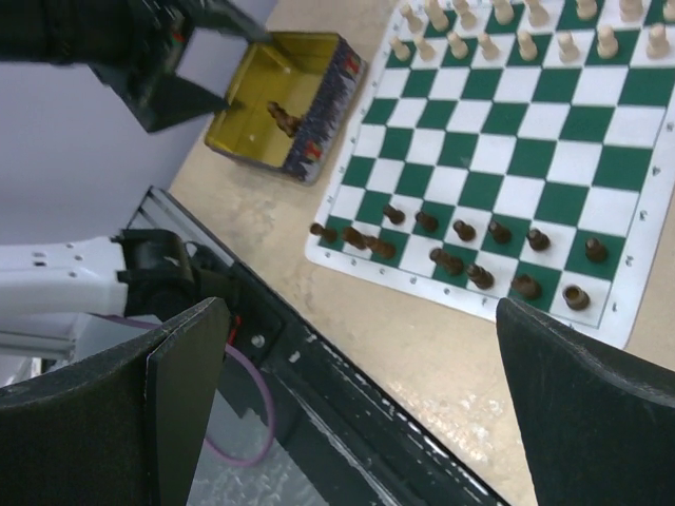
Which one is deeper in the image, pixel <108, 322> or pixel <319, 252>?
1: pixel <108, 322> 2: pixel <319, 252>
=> 1
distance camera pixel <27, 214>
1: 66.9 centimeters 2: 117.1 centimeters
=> 1
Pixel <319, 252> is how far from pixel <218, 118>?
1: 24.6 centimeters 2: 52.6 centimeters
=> 1
